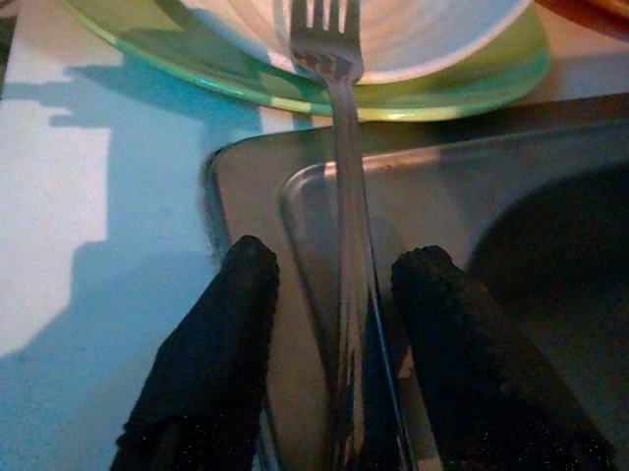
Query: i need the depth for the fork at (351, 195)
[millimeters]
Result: 119 millimetres
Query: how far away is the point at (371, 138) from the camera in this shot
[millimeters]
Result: 140 millimetres
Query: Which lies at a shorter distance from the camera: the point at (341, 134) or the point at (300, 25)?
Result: the point at (341, 134)
